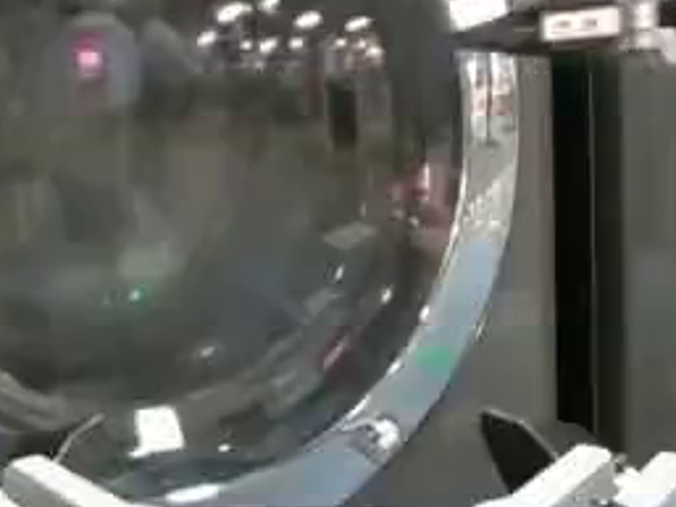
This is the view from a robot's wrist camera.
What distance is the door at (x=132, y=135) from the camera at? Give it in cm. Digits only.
56.4
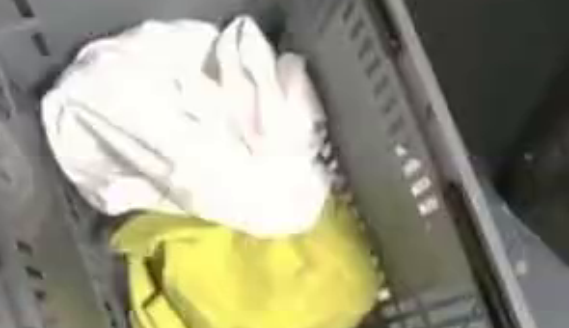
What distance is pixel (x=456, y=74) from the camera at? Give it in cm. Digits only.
68.8
